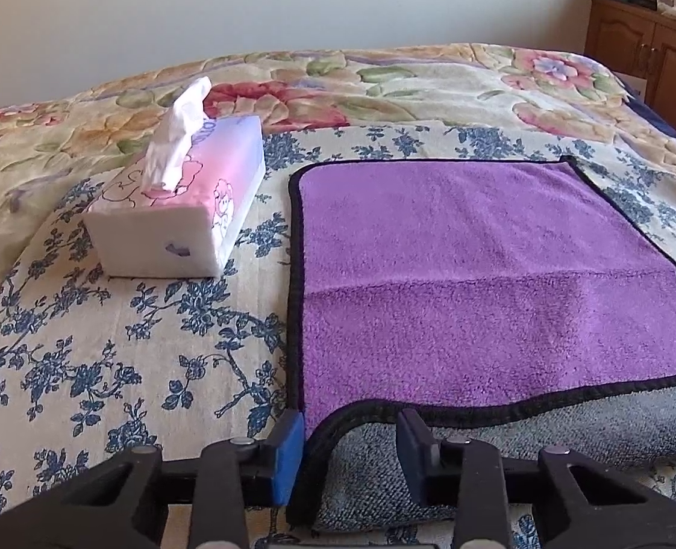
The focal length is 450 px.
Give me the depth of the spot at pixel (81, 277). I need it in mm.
284 mm
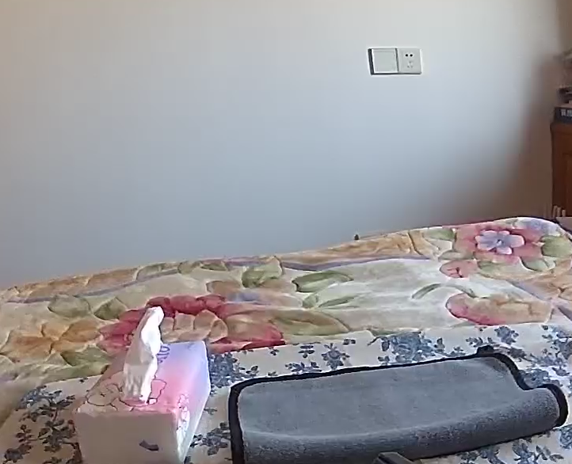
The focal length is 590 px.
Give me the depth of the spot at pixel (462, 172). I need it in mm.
1916 mm
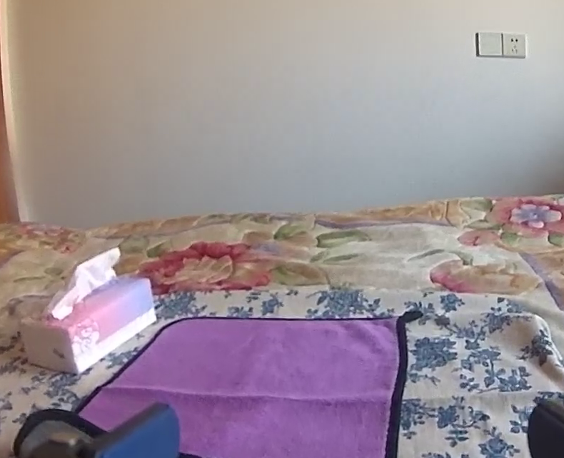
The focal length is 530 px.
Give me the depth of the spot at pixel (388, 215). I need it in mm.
1032 mm
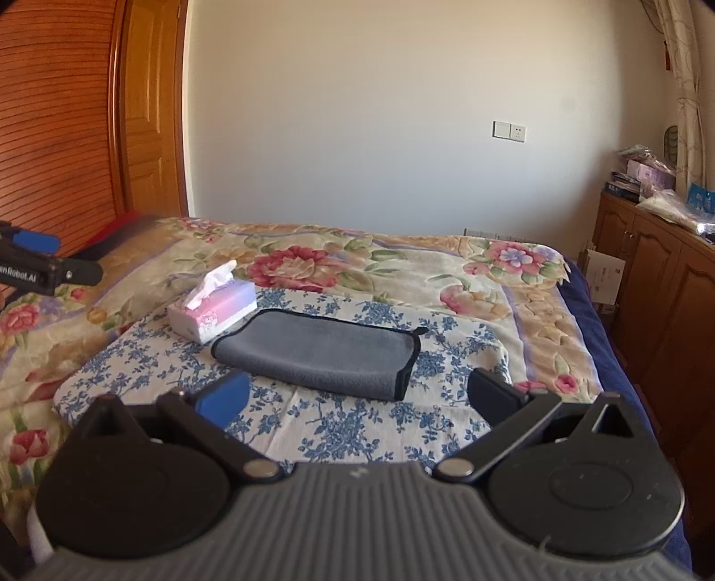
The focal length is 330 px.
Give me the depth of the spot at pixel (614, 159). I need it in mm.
1270 mm
